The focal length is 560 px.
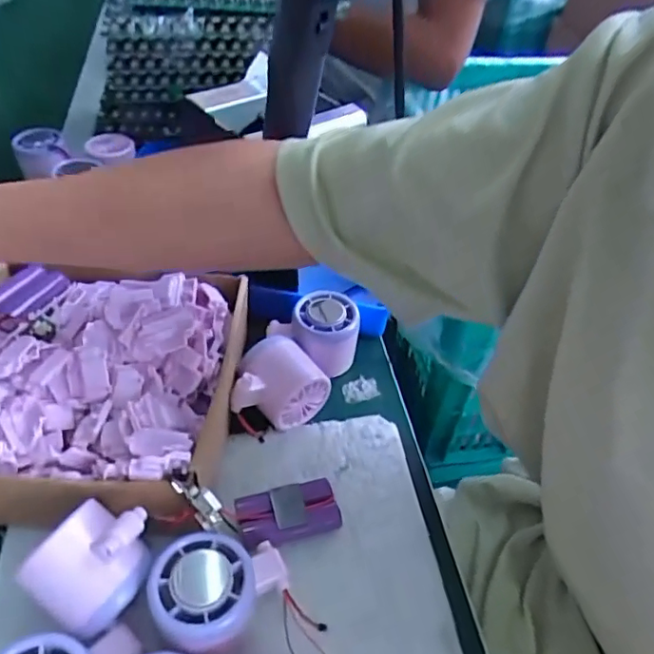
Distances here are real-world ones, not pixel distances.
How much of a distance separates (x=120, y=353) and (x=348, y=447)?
0.180 meters

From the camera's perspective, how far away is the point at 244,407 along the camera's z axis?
16.08 inches

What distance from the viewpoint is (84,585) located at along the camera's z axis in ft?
0.959

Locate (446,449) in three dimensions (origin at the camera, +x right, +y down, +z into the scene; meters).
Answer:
(0.174, 0.178, 0.816)

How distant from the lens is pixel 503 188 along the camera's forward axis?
10.18 inches

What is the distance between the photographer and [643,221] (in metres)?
0.219

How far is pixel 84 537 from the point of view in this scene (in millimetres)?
299

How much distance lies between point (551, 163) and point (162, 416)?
27.1cm

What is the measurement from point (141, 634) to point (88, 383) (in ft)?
0.530

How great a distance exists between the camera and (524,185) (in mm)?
254

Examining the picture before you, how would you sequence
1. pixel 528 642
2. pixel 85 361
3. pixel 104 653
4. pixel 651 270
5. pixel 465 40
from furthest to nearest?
pixel 465 40 → pixel 528 642 → pixel 85 361 → pixel 104 653 → pixel 651 270

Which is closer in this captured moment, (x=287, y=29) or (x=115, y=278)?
(x=287, y=29)

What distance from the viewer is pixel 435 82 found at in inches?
32.11

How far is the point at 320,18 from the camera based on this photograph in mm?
312

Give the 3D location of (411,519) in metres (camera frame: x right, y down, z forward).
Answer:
(0.058, 0.134, 0.389)

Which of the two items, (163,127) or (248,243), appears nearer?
(248,243)

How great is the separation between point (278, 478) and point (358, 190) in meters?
0.210

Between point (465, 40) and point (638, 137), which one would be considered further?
point (465, 40)

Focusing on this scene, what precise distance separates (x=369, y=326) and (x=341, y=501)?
6.87 inches

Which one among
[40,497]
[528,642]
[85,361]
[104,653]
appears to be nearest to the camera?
[104,653]

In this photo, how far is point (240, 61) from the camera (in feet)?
2.037

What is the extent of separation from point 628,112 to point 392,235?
124 mm

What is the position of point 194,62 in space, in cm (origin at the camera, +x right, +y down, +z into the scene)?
(-14.4, -28.8, 60.9)
